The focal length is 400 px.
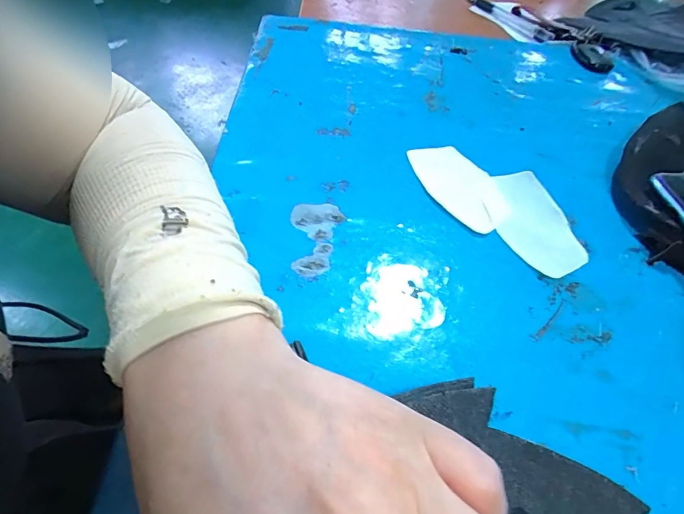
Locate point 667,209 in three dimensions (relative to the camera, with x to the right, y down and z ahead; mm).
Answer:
(221, -32, 274)

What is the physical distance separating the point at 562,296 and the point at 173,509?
23.8 centimetres

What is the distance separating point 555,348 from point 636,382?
0.148 ft

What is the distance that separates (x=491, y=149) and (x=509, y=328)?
0.631 feet

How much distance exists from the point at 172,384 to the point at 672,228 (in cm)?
31.5

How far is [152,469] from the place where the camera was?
0.11 metres

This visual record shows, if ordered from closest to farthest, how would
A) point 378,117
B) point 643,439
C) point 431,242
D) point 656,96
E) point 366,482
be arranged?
point 366,482, point 643,439, point 431,242, point 378,117, point 656,96

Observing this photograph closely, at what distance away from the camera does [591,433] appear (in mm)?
205

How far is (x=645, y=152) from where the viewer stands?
0.32m

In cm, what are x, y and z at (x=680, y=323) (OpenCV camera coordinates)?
(21.1, 4.1, 25.2)

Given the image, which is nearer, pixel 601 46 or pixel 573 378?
pixel 573 378

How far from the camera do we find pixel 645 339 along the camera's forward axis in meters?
0.24

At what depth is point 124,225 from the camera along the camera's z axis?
0.18 metres

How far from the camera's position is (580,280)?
10.32 inches

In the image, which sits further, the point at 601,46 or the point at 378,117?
the point at 601,46

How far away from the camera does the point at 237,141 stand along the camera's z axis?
0.33 meters

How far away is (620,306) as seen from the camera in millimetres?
253

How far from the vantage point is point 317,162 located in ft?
1.03

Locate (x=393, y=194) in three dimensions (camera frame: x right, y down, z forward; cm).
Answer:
(3.9, -4.7, 30.0)

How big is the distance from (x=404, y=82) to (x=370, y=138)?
98 mm

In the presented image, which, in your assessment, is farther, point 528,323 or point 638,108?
point 638,108

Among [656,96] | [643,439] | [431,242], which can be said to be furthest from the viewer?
[656,96]
